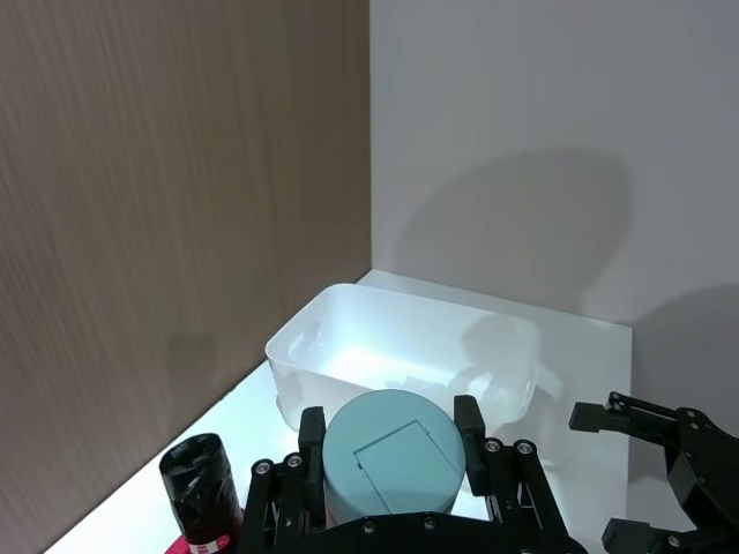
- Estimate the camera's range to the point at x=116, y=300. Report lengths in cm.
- 45.6 cm
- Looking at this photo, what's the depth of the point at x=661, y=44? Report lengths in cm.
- 59.6 cm
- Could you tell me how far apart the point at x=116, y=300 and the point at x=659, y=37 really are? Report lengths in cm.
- 73.4 cm
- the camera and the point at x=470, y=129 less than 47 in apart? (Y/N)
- Y
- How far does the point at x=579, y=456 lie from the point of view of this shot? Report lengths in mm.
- 539 mm
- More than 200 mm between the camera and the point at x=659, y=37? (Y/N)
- Y
